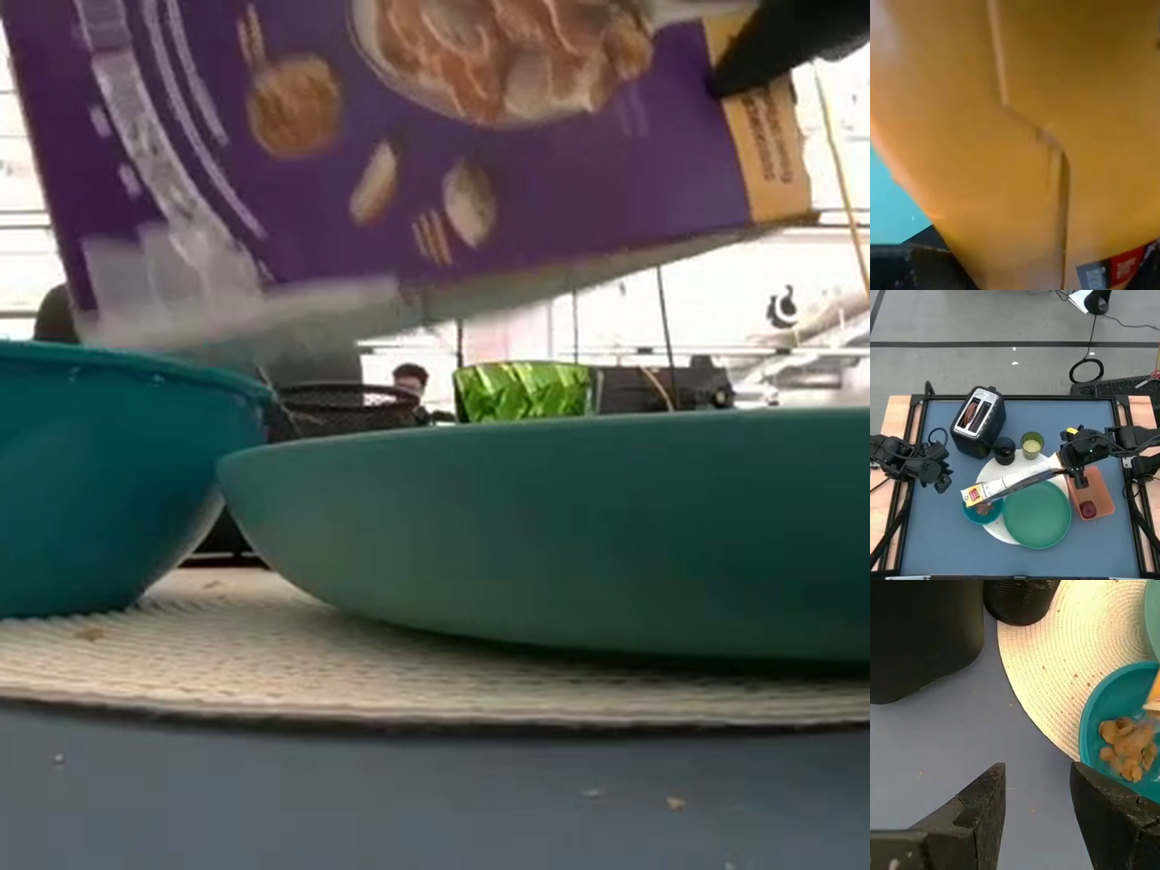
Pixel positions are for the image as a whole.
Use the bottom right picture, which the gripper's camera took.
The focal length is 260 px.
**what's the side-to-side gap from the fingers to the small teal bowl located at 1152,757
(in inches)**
right 5.0 inches

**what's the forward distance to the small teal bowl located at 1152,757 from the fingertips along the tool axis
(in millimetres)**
146 millimetres

